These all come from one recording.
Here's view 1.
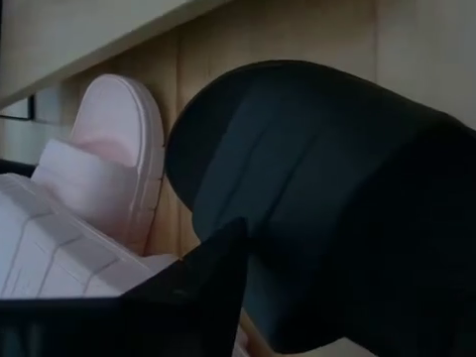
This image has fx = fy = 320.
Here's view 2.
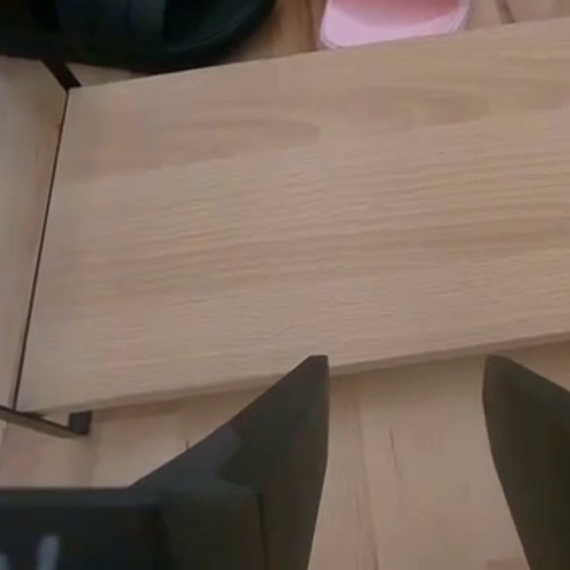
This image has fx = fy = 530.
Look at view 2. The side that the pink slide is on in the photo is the right.
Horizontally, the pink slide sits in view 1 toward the left.
